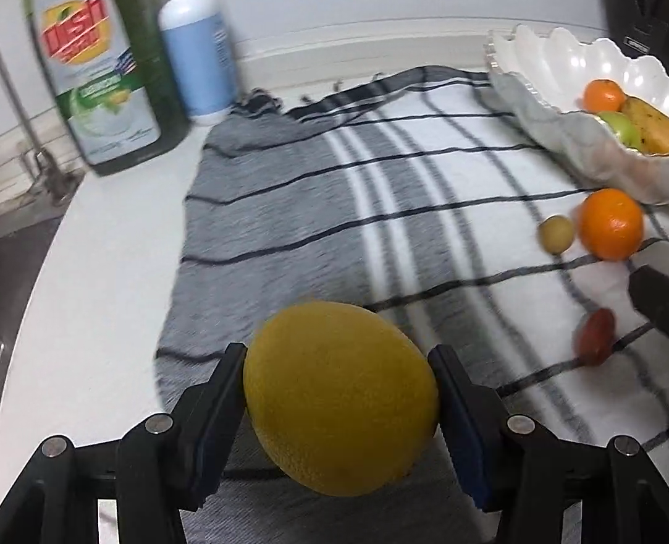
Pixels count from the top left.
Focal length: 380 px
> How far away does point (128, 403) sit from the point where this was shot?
17.0 cm
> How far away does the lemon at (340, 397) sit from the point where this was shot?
8.5 cm
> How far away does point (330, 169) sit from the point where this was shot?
27.3 cm
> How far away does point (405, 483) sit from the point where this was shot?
13.4 cm
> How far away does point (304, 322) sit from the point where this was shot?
10.0 cm
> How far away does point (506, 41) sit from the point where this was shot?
29.7 cm
